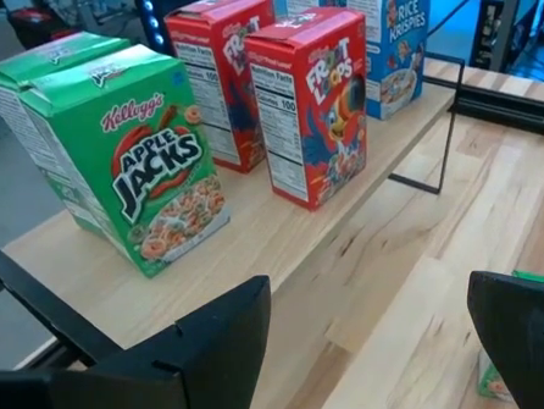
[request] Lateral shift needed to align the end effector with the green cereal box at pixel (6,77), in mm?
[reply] Left: 187 millimetres
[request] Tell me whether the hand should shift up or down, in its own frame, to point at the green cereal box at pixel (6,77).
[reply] Up
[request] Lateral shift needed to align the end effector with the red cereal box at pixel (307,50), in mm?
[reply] Left: 25 millimetres
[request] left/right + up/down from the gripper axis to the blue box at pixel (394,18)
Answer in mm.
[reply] Right: 42 millimetres, up: 104 millimetres
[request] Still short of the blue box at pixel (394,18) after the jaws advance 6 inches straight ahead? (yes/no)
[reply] Yes
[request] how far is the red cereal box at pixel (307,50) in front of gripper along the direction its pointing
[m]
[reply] 0.156 metres
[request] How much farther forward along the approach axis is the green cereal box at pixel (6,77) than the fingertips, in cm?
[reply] 12.9 centimetres
